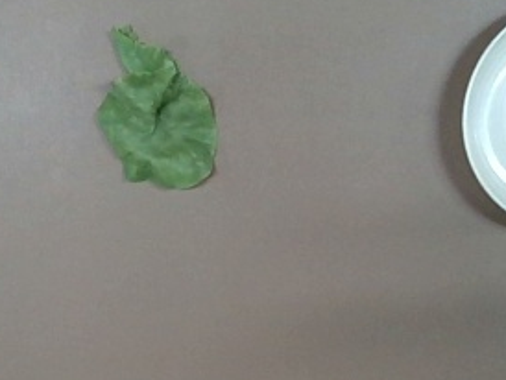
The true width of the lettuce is 99 millimeters.
